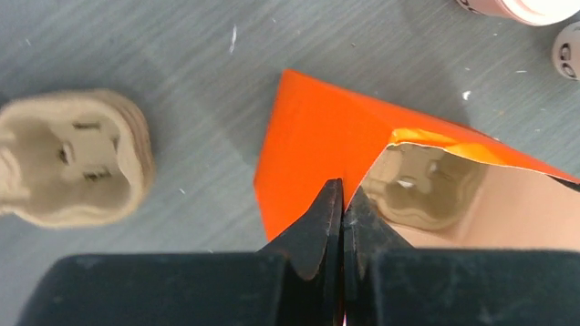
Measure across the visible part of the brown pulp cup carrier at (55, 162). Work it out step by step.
Actual size ≈ 10.7 cm
Edges: (51, 94), (60, 226)
Size in pixels = √((60 - 51)² + (226 - 94)²) = 132 px
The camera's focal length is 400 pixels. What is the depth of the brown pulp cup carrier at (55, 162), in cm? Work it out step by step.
Distance = focal length × actual size / size in pixels = 400 × 10.7 / 132 = 32.4 cm
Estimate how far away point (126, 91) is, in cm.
36.7
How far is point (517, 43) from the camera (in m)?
0.412
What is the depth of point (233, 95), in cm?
38.2
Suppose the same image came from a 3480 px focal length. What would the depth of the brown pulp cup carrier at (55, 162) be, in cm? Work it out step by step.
Distance = focal length × actual size / size in pixels = 3480 × 10.7 / 132 = 282.1 cm
